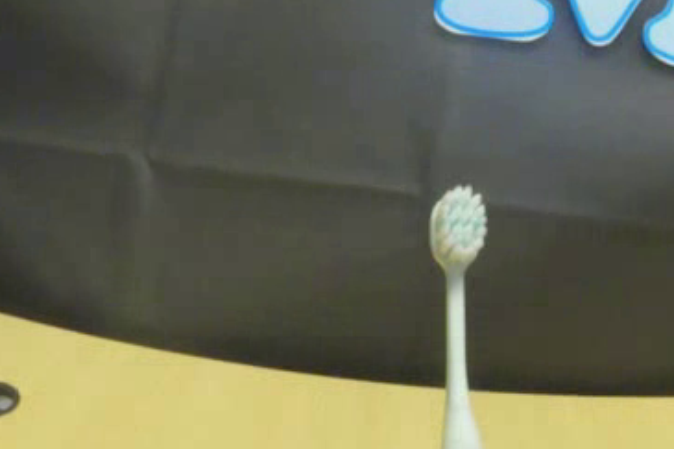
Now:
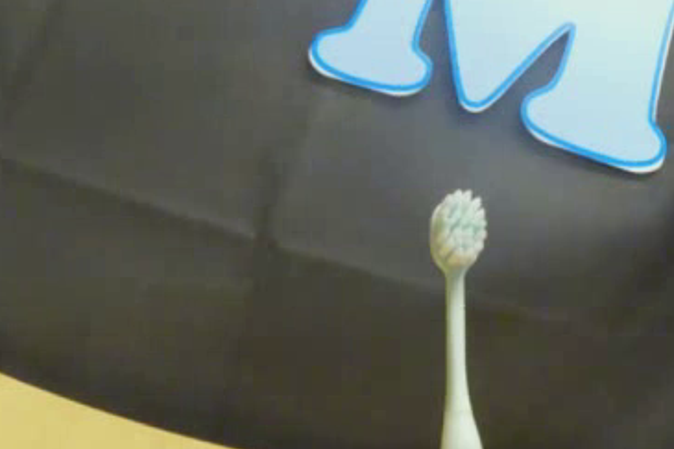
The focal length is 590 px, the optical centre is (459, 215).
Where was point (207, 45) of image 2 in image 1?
[336, 24]
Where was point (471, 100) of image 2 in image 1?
[596, 36]
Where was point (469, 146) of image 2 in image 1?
[602, 79]
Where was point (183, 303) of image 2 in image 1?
[366, 263]
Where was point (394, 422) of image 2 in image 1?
[572, 343]
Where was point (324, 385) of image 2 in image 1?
[505, 317]
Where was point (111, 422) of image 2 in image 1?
[320, 382]
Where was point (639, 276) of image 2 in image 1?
out of view
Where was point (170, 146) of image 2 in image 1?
[325, 123]
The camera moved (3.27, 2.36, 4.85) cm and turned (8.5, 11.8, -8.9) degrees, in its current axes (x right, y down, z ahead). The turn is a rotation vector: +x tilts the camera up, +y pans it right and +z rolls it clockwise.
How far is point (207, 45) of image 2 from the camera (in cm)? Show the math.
Match in image 1: (336, 24)
Lens distortion: too large to triangulate
Estimated depth ~ 53.6 cm
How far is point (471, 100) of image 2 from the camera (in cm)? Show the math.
Match in image 1: (596, 36)
Lens distortion: too large to triangulate
Estimated depth ~ 59.8 cm
